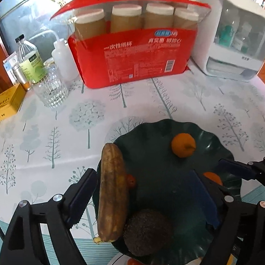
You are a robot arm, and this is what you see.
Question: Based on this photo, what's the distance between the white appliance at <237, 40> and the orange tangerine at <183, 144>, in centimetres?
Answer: They're about 34.5 cm apart.

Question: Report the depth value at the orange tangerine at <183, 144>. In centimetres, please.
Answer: About 20.2 cm from the camera.

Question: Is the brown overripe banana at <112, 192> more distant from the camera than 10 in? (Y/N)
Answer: N

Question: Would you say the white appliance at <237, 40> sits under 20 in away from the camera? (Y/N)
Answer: Y

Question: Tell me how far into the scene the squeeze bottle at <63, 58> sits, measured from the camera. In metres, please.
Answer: That's 0.288 m.

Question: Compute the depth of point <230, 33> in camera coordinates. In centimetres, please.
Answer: That's 23.0 cm.

